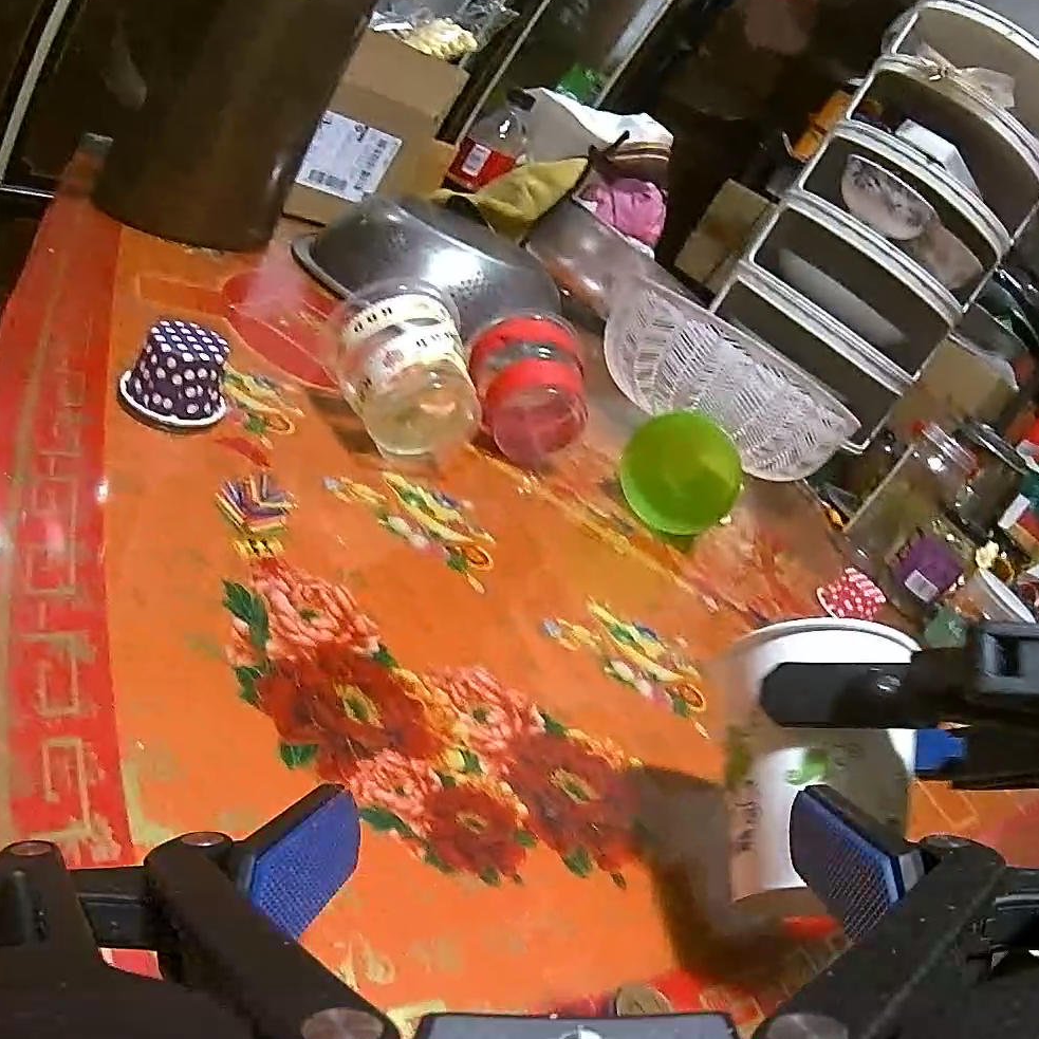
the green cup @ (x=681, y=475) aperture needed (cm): 7.2
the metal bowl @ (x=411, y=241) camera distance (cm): 53.5
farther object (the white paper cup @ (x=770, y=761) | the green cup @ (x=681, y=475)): green cup
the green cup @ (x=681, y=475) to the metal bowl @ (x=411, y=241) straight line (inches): 10.9
